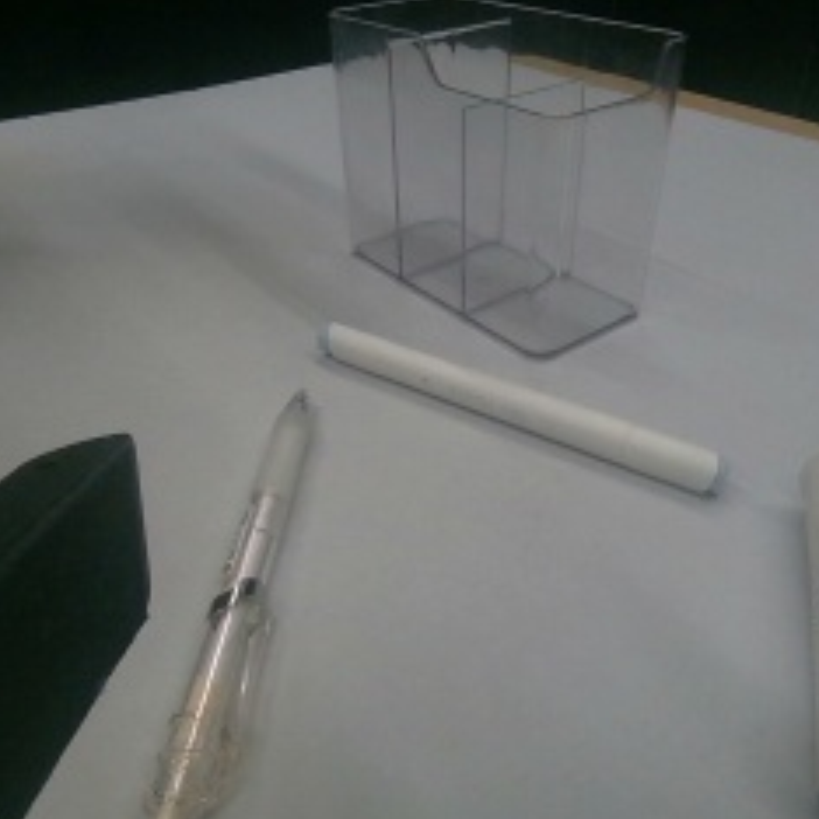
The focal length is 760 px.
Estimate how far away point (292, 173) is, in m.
0.443
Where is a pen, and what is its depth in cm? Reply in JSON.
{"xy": [197, 757], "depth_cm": 15.6}
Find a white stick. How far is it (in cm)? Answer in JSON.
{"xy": [558, 421], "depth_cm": 23.3}
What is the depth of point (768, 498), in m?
0.217
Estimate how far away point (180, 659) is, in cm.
18.0
